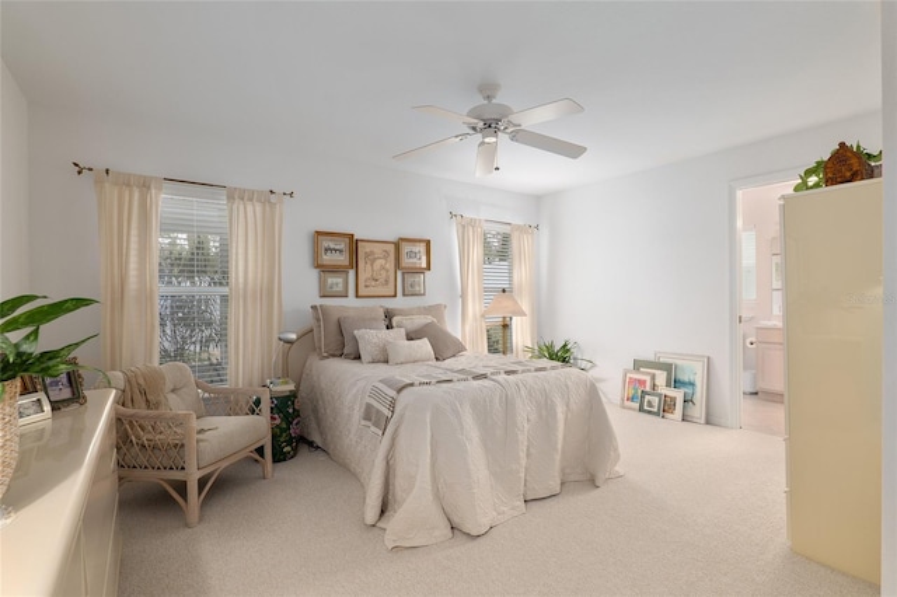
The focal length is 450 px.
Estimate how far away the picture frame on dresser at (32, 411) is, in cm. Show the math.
Edges: (18, 409), (51, 409)
Actual size ≈ 11.3 cm
Apparent size = 51 − 18 = 33 px
Distance from the camera = focal length × actual size ÷ apparent size = 450 × 11.3 ÷ 33 = 154.1 cm
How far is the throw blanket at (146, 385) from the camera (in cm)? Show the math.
Edges: (122, 392), (166, 392)
Actual size ≈ 28.0 cm
Apparent size = 166 − 122 = 44 px
Distance from the camera = focal length × actual size ÷ apparent size = 450 × 28.0 ÷ 44 = 286.4 cm
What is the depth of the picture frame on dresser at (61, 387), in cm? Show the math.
Edges: (42, 389), (83, 380)
Actual size ≈ 15.9 cm
Apparent size = √((83 − 42)² + (389 − 380)²) = 42 px
Distance from the camera = focal length × actual size ÷ apparent size = 450 × 15.9 ÷ 42 = 170.4 cm
